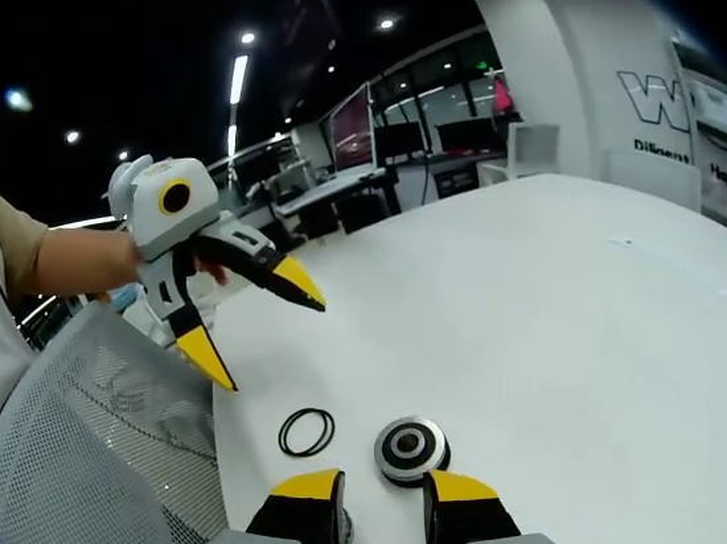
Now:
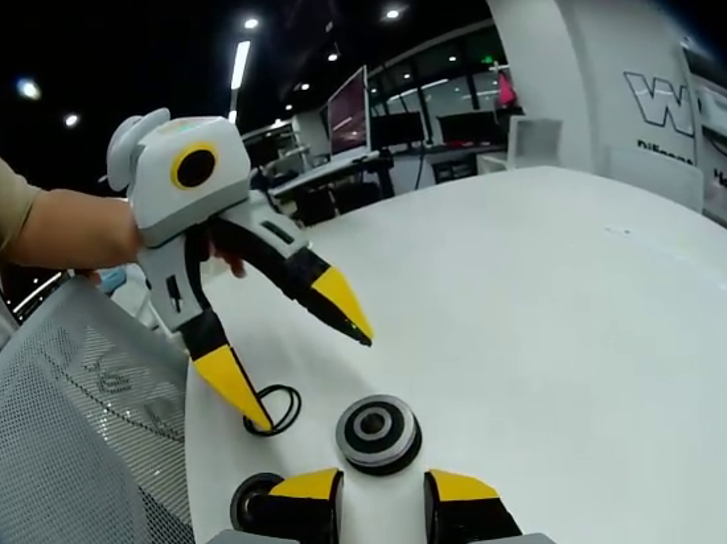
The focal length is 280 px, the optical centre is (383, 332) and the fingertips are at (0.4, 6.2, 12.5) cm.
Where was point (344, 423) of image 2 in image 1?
[381, 442]
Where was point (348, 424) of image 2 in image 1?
[385, 443]
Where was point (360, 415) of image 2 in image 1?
[396, 435]
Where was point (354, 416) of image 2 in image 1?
[391, 436]
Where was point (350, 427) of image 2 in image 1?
[388, 446]
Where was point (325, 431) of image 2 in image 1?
[362, 449]
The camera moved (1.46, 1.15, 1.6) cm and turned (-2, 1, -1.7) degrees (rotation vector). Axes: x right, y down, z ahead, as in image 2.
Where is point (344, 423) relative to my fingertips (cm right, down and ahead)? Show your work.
Match in image 1: (381, 442)
Lens distortion: small
With the camera's turn undone = (381, 442) rotated by (2, -1, 1.7) degrees = (373, 431)
Shift in x = 373 - 344 = 29 px
Pixels from centre = 373 - 383 = -10 px
Depth = (focal length × move right - pixels from centre × move ahead) / shift = (280 × 1.46 - (-10) × 1.6) / 29 = (408.8 - (-16)) / 29 = 424.8 / 29 = 14.6 cm
Right of the camera ≈ -2.2 cm
Down from the camera ≈ 5.0 cm
From the fingertips = (right, down, depth) - fingertips = (-2.2, 5.0, 14.6) - (0.4, 6.2, 12.5) = (-2.6, -1.2, 2.1) cm
Is that point where the fingertips would close? no
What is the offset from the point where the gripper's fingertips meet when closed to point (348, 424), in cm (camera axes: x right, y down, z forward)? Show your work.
Match in image 1: (385, 443)
Lens distortion: small
With the camera's turn undone = (385, 443) rotated by (2, -1, 1.7) degrees = (377, 432)
Shift in x = 377 - 348 = 29 px
Pixels from centre = 377 - 383 = -6 px
Depth = (focal length × move right - pixels from centre × move ahead) / shift = (280 × 1.46 - (-6) × 1.6) / 29 = (408.8 - (-9.6)) / 29 = 418.4 / 29 = 14.4 cm
Right of the camera ≈ -1.9 cm
Down from the camera ≈ 4.9 cm
From the fingertips = (right, down, depth) - fingertips = (-1.9, 4.9, 14.4) - (0.4, 6.2, 12.5) = (-2.3, -1.3, 1.9) cm
Is that point where the fingertips would close? no
